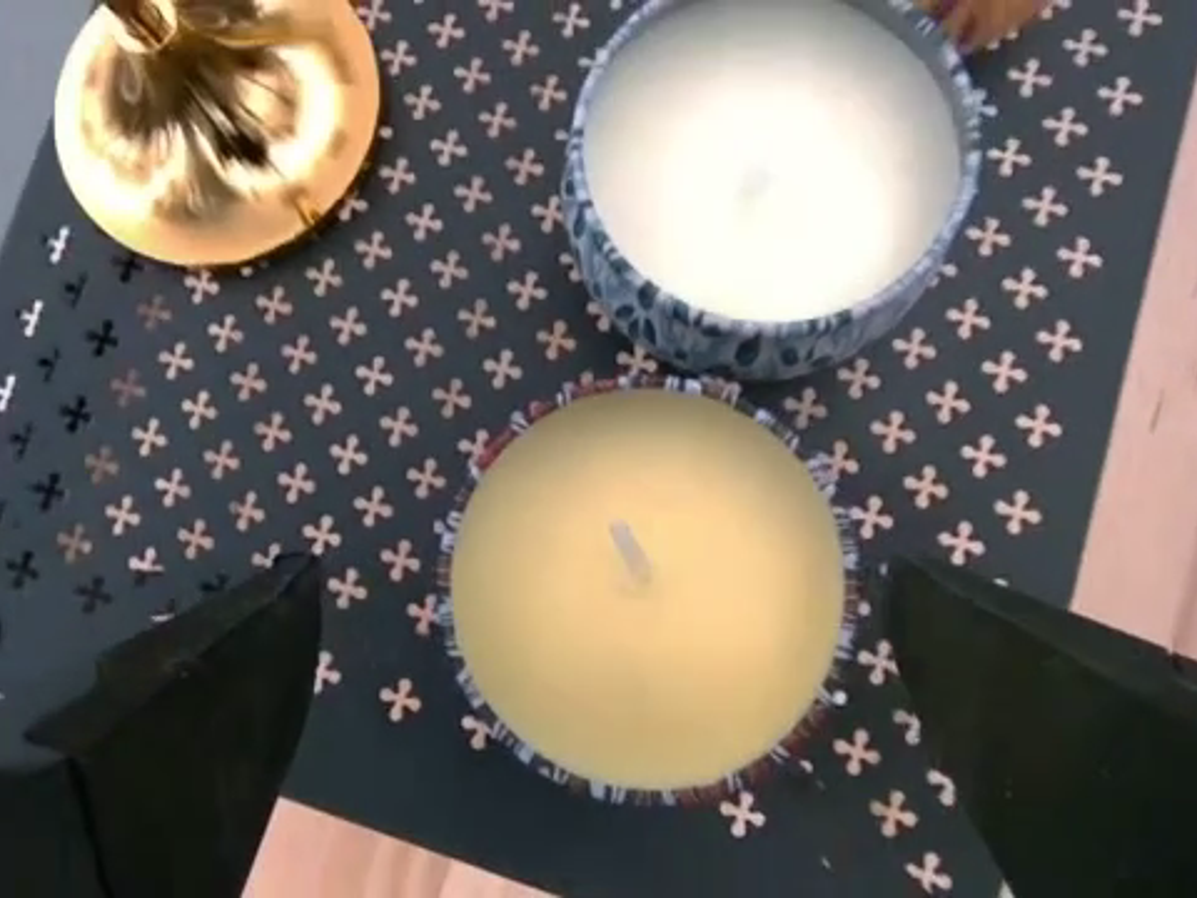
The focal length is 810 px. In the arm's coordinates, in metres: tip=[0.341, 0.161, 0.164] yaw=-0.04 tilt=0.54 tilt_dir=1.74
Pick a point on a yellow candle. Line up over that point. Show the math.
Yellow candle: at (647, 587)
Going straight down, the gripper lands at: (616, 598)
Error right in the picture ≈ 0.005 m
Error up in the picture ≈ 0.001 m
Picture right, in the arm's axes = (cos(yaw), sin(yaw)) = (cos(-0.04), sin(-0.04)) = (0.999, -0.040)
Picture up, in the arm's axes = (-sin(yaw), cos(yaw)) = (0.040, 0.999)
Move = error right * picture right + error up * picture up = 0.005 * (0.999, -0.040) + 0.001 * (0.040, 0.999) = (0.005, 0.001) m
Goal = tip + move = (0.341, 0.161) + (0.005, 0.001) = (0.346, 0.162) m
Length of the move = sqrt(0.005^2 + 0.001^2) = 0.005 m
Lined up to begin with (within 0.02 m)? 0.005 < 0.02, so yes
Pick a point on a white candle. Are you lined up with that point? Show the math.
White candle: at (771, 150)
Going straight down, the gripper lands at: (616, 598)
Error right in the picture ≈ 0.024 m
Error up in the picture ≈ 0.065 m
Picture right, in the arm's axes = (cos(yaw), sin(yaw)) = (cos(-0.04), sin(-0.04)) = (0.999, -0.040)
Picture up, in the arm's axes = (-sin(yaw), cos(yaw)) = (0.040, 0.999)
Move = error right * picture right + error up * picture up = 0.024 * (0.999, -0.040) + 0.065 * (0.040, 0.999) = (0.027, 0.064) m
Goal = tip + move = (0.341, 0.161) + (0.027, 0.064) = (0.368, 0.225) m
Length of the move = sqrt(0.027^2 + 0.064^2) = 0.069 m
Lined up (within 0.02 m)? 0.069 >= 0.02, so no
